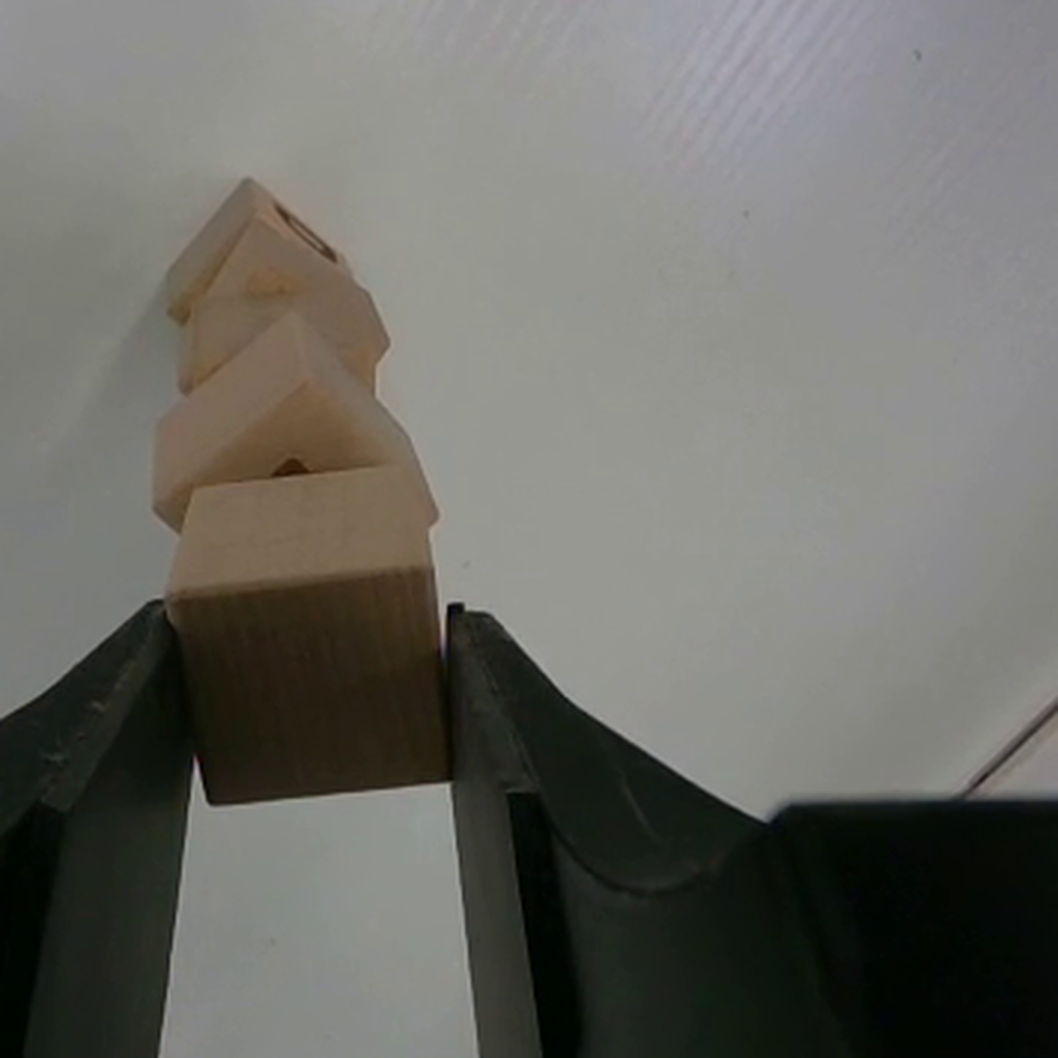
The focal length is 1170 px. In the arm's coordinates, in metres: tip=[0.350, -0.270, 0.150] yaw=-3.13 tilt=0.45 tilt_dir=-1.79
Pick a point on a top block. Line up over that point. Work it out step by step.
Top block: at (308, 666)
Going straight down, the gripper lands at: (319, 629)
Gap right in the image ≈ -0.002 m
Gap up in the image ≈ 0.004 m
Image right, in the arm's axes = (cos(yaw), sin(yaw)) = (cos(-3.13), sin(-3.13)) = (-1.000, -0.012)
Image up, in the arm's axes = (-sin(yaw), cos(yaw)) = (0.012, -1.000)
Move = gap right * image right + gap up * image up = -0.002 * (-1.000, -0.012) + 0.004 * (0.012, -1.000) = (0.002, -0.004) m
New position = tip + move = (0.350, -0.270) + (0.002, -0.004) = (0.352, -0.274) m
Distance to move = sqrt(0.002^2 + (-0.004)^2) = 0.004 m
Lined up already (within 0.02 m)? 0.004 < 0.02, so yes
